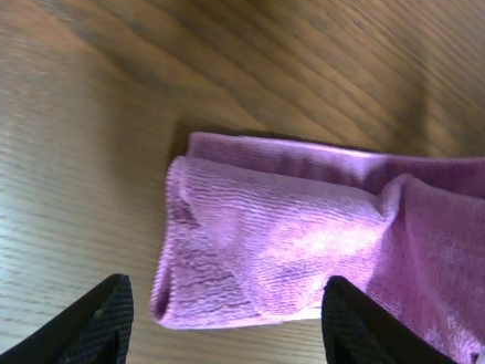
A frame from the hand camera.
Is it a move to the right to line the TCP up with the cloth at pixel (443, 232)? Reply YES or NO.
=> YES
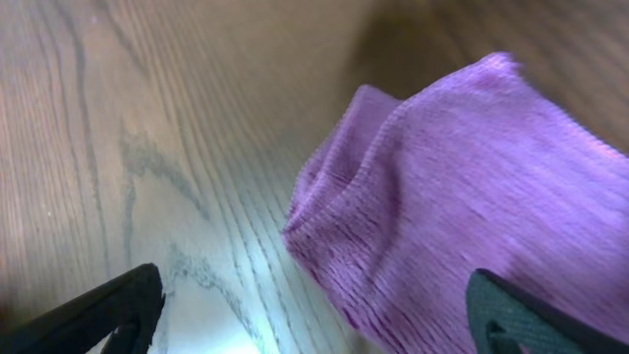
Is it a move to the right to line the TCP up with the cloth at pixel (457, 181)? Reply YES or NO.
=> YES
